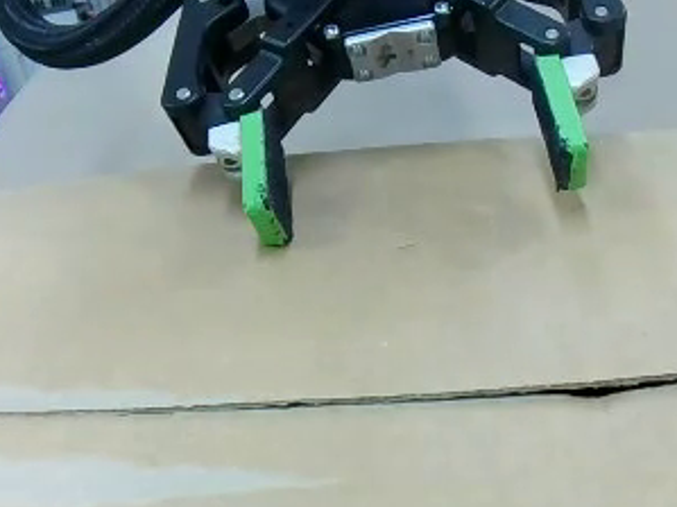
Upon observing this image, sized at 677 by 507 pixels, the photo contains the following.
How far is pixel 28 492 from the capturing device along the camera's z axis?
0.613 feet

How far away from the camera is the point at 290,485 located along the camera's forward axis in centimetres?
16.6

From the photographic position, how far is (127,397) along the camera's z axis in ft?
0.701

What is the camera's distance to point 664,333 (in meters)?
0.186

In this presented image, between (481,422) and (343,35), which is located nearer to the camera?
(481,422)

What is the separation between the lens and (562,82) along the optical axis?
0.240 m

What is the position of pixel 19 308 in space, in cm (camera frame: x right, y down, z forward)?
(-10.1, 1.6, 24.9)

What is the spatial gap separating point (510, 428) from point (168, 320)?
10.9 cm

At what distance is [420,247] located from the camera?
24.7cm

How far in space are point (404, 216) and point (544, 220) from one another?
0.044m

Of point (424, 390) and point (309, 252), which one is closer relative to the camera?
point (424, 390)

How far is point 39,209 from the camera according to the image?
293 mm

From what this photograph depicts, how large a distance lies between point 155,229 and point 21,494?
0.112 meters

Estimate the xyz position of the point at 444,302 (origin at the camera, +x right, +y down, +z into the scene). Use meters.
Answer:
(0.027, 0.012, 0.210)

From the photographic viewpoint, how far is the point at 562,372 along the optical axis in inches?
7.07

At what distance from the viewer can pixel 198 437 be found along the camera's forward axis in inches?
7.61

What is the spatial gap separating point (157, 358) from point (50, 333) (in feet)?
0.132

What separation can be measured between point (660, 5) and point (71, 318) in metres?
0.543

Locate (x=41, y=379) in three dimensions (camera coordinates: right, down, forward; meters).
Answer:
(-0.085, 0.034, 0.225)

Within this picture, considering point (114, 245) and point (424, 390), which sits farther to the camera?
point (114, 245)

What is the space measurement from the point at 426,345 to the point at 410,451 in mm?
34
